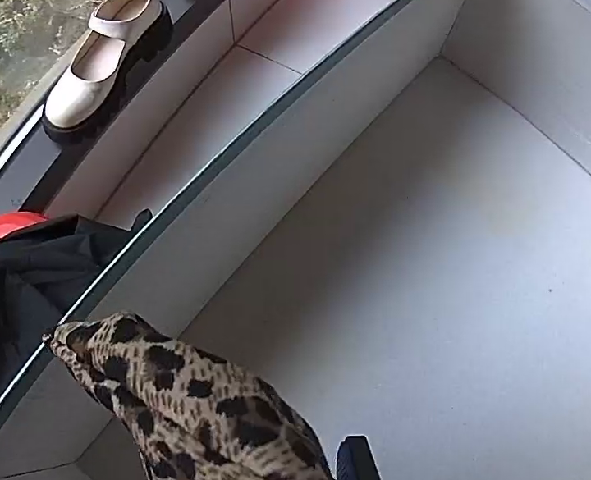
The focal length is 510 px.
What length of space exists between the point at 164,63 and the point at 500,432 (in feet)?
2.317

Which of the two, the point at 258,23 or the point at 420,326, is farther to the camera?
the point at 258,23

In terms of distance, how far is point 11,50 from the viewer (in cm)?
181.1

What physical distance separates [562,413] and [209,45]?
0.810 meters

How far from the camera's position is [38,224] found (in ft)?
1.387

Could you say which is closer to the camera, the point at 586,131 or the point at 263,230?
the point at 263,230

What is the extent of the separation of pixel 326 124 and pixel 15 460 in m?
0.145

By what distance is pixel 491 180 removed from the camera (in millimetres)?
238

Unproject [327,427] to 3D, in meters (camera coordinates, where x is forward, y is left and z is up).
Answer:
(0.192, -0.013, -0.075)

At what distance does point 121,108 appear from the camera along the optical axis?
67.8 centimetres

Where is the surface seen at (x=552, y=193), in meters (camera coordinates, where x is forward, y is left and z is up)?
(0.240, -0.134, 0.029)

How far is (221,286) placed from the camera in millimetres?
208

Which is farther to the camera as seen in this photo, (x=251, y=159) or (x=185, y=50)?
(x=185, y=50)

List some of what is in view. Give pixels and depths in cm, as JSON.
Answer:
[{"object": "leopard-print cloth", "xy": [208, 415], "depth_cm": 7.5}, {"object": "large white box", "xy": [454, 226], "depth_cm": 22.8}]

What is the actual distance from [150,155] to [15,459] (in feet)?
2.489

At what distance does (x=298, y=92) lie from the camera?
0.131 metres

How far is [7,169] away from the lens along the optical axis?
1.989ft

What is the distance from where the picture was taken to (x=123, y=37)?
60.1 centimetres
